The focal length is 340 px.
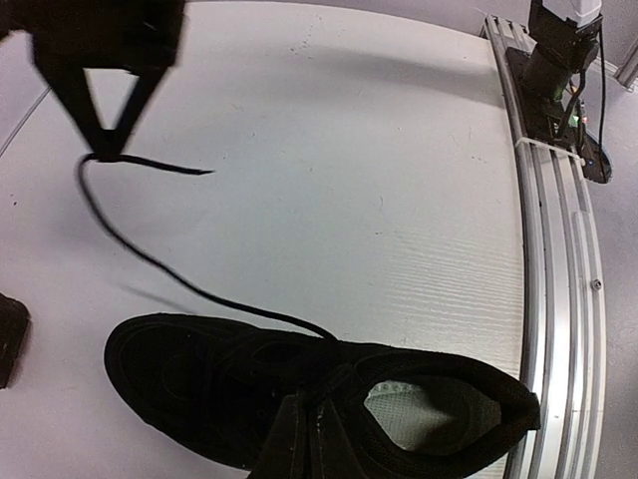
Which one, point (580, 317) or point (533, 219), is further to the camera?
point (533, 219)

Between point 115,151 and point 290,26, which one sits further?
point 290,26

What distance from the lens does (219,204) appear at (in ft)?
1.017

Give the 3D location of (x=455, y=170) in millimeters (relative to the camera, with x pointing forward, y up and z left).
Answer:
(327, 66, -150)

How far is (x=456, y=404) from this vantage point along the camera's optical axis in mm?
179

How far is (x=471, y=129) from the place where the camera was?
0.355 meters

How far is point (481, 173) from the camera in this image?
32.6 cm

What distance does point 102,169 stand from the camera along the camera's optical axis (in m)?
0.336

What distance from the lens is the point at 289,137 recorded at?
0.347m

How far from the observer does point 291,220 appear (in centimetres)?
30.2

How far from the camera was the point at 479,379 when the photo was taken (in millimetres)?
148

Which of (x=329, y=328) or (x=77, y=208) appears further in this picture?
(x=77, y=208)

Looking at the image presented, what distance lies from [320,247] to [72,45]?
0.236m

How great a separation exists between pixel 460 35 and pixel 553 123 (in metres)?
0.234

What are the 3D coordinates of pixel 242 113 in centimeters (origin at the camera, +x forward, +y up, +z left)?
(36.5, 13.6, 7.7)

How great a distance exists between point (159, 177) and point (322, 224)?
7.01 inches

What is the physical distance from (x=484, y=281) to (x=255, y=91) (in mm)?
327

